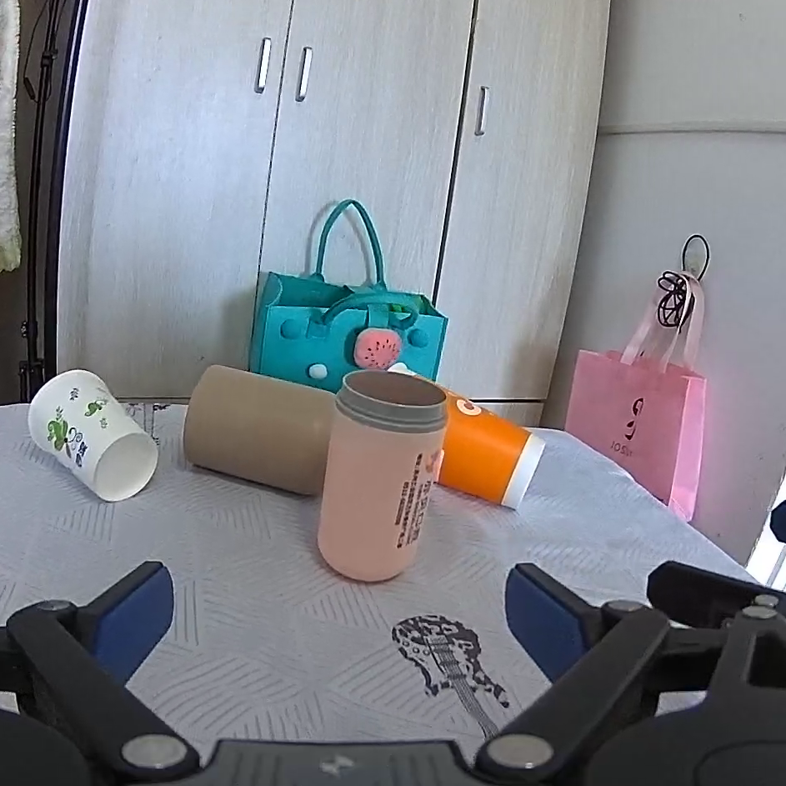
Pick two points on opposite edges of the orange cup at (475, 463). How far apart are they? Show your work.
Real size ~ 6.6 cm
Edge pixels: (462, 493), (498, 415)
Size in pixels = sqrt((498 - 462)**2 + (493 - 415)**2) = 86 px
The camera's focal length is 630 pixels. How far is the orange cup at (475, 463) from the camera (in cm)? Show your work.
Depth = focal length * real size / size in pixels = 630 * 6.6 / 86 = 48.3 cm
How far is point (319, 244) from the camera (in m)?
1.07
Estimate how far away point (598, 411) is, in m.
1.11
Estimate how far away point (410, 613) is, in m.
0.34
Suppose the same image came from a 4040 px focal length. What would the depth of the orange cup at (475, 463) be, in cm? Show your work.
Depth = focal length * real size / size in pixels = 4040 * 6.6 / 86 = 310.0 cm
